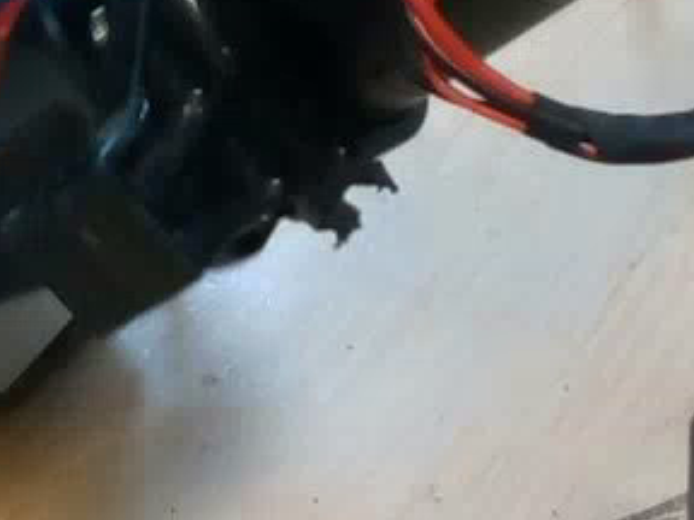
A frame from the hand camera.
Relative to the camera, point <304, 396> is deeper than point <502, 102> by 184 millimeters.
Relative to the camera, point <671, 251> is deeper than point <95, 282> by 218 millimeters.
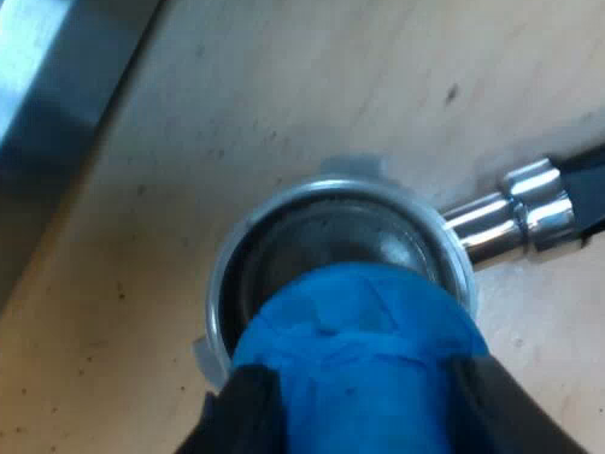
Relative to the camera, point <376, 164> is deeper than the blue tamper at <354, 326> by 79 millimeters.
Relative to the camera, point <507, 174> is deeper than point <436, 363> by 66 millimeters.
